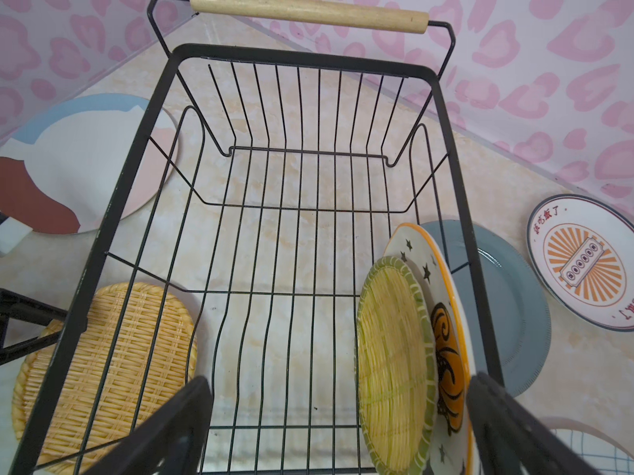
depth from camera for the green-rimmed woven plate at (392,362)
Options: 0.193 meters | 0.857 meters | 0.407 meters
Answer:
0.193 meters
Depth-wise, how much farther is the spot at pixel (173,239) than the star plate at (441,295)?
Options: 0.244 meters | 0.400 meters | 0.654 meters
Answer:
0.244 meters
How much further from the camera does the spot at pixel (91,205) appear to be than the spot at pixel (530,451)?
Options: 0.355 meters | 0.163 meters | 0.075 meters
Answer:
0.355 meters
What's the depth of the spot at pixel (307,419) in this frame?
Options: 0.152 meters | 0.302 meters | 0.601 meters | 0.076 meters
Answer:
0.302 meters
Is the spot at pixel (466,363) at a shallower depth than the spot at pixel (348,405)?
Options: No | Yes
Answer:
Yes
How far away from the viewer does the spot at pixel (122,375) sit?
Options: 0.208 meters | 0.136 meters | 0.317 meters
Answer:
0.317 meters
